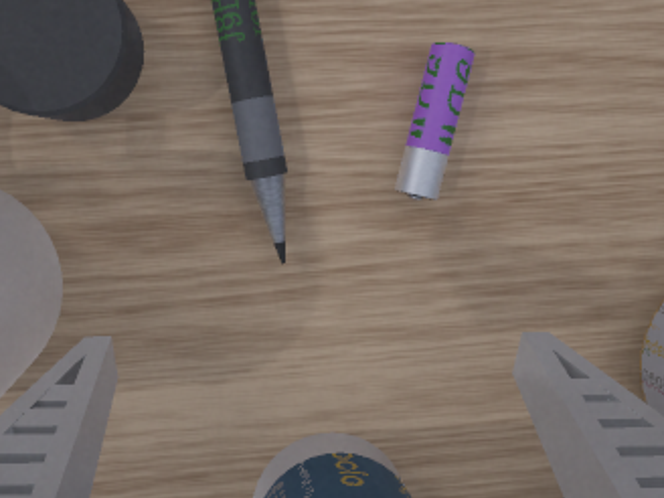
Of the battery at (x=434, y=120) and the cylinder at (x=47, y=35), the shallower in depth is the cylinder.
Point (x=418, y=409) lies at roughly 23.5 cm from the camera.
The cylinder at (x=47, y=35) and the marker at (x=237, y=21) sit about 5.8 cm from each other.
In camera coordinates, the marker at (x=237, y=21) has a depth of 19.0 cm.
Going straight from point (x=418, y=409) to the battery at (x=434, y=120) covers 10.1 cm.
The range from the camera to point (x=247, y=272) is 21.7 cm.
